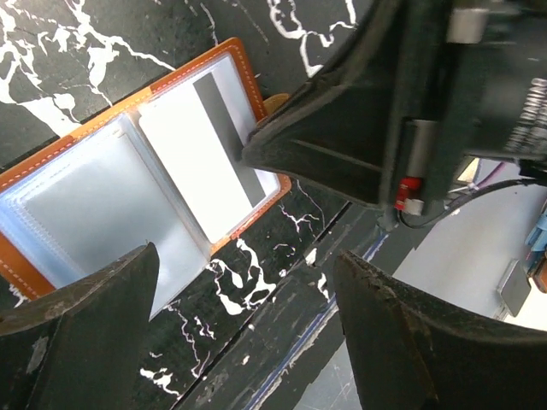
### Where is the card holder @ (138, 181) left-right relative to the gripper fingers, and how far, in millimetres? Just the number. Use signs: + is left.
51

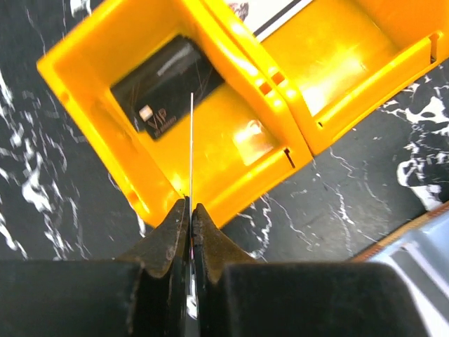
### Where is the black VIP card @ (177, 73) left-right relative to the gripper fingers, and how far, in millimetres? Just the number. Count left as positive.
14

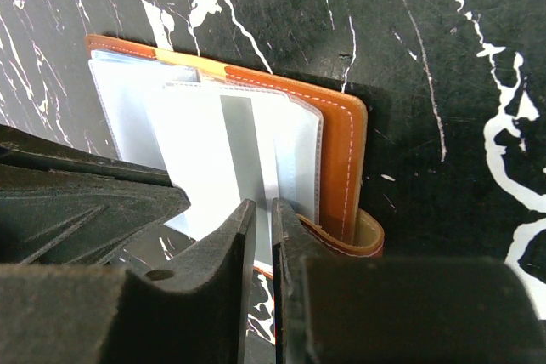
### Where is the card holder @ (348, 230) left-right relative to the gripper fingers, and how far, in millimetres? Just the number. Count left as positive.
-31

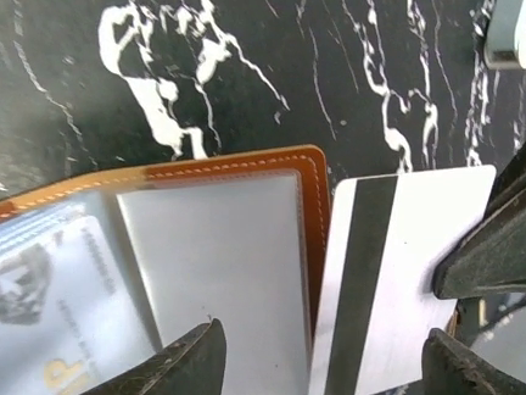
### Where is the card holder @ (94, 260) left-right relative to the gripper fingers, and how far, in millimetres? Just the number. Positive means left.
72

